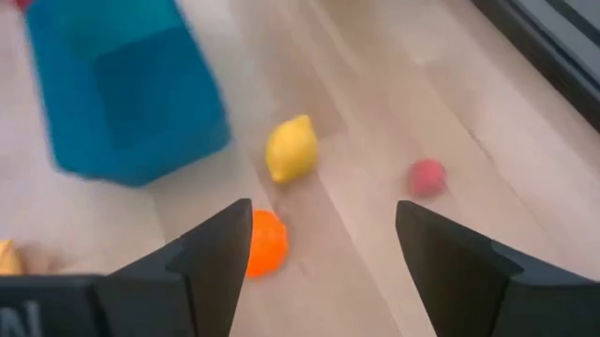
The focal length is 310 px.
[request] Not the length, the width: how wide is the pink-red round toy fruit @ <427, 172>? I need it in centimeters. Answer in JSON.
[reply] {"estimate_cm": 2.9}
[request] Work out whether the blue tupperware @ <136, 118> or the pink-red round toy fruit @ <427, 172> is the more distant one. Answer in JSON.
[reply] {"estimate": "blue tupperware"}
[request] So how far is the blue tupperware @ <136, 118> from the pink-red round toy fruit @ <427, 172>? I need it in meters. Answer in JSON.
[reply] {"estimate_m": 0.275}
